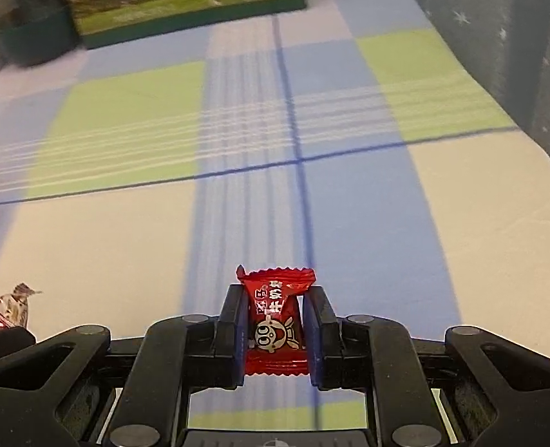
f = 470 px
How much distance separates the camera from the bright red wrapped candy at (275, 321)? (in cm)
13.9 centimetres
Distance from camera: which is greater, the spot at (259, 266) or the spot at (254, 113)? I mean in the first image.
The spot at (254, 113)
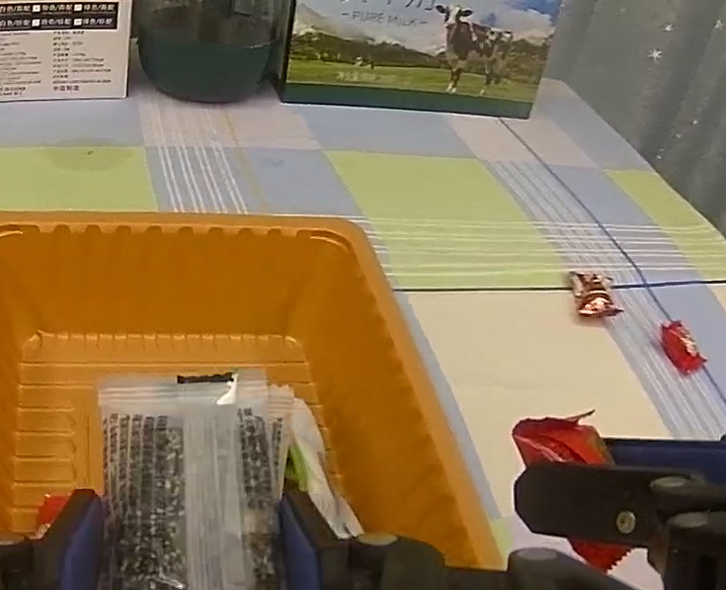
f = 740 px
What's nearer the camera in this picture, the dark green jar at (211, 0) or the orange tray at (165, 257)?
The orange tray
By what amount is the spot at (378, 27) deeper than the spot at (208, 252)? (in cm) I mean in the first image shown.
17.2 centimetres
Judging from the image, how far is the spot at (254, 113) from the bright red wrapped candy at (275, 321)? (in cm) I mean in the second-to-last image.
26.6 centimetres
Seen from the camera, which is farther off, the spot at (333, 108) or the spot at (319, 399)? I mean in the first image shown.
The spot at (333, 108)
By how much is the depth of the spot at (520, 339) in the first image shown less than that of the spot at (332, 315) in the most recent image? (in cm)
18.4 centimetres
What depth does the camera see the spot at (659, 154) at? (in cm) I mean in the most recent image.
124.6 centimetres
